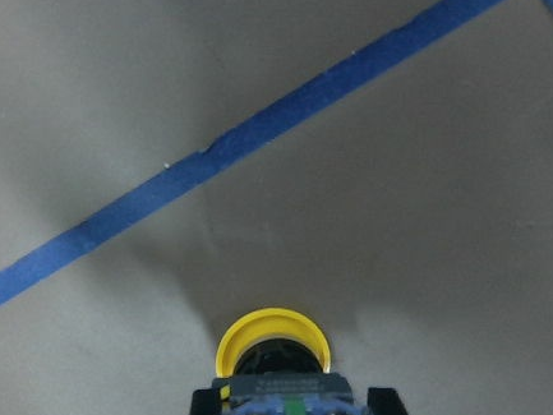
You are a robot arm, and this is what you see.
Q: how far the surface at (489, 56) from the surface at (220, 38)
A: Just about 8.6 cm.
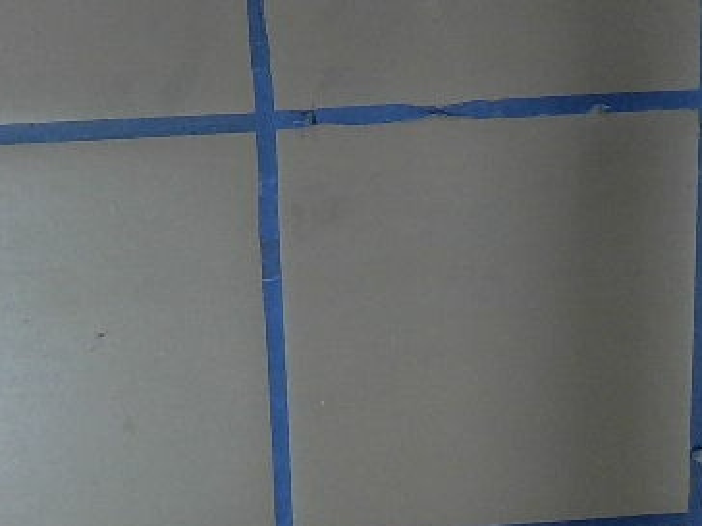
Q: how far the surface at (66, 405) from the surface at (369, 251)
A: Just about 18.6 cm.
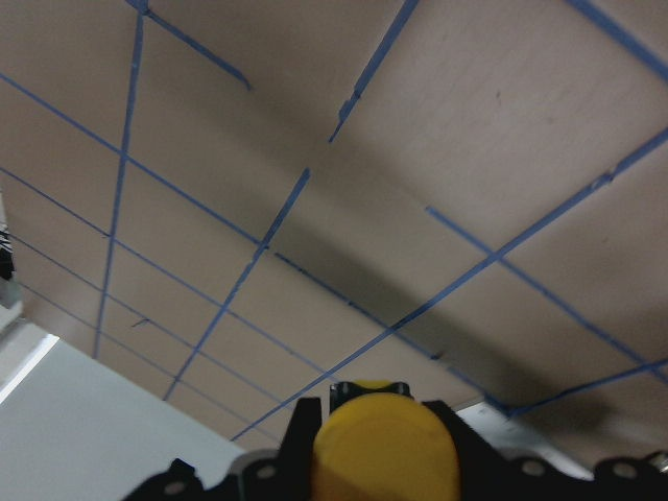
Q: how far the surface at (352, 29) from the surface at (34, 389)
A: Just about 242.3 cm.
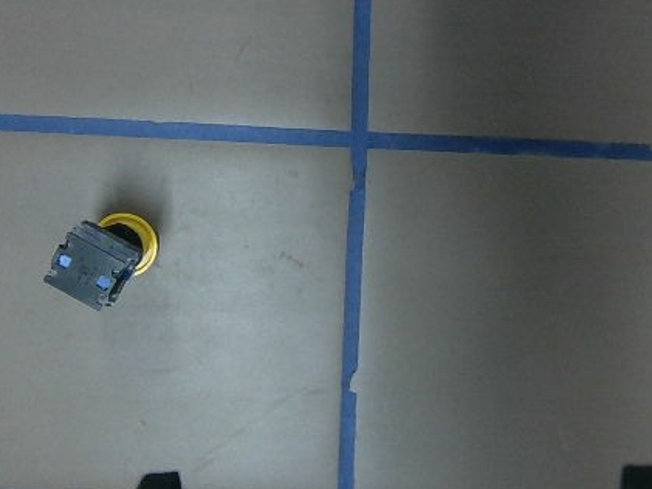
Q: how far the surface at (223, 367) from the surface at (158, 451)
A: Just about 7.0 cm.
